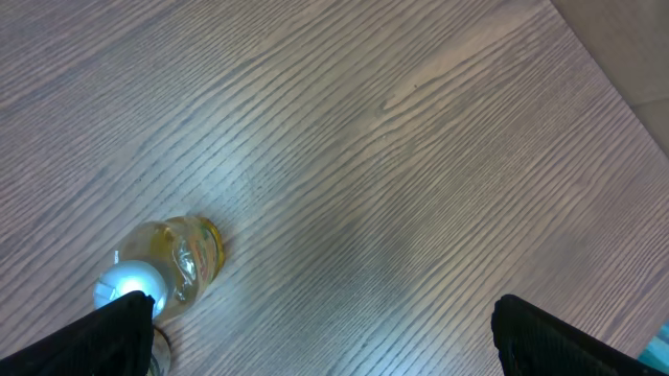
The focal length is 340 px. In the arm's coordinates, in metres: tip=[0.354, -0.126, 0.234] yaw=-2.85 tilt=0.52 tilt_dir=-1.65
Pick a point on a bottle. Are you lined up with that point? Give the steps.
Bottle: pixel (168, 255)
Spot straight below the gripper: (281, 235)
Error right in the picture ≈ -0.070 m
Error up in the picture ≈ 0.000 m
Picture right, in the arm's axes = (cos(yaw), sin(yaw)) = (cos(-2.85), sin(-2.85)) = (-0.958, -0.287)
Picture up, in the arm's axes = (-sin(yaw), cos(yaw)) = (0.287, -0.958)
Move = error right × picture right + error up × picture up = -0.070 × (-0.958, -0.287) + 0.000 × (0.287, -0.958) = (0.067, 0.020) m
New position = tip + move = (0.354, -0.126) + (0.067, 0.020) = (0.421, -0.106) m
Length of the move = √(0.067² + 0.020²) = 0.070 m
Lined up (within 0.02 m)? 0.070 ≥ 0.02, so no
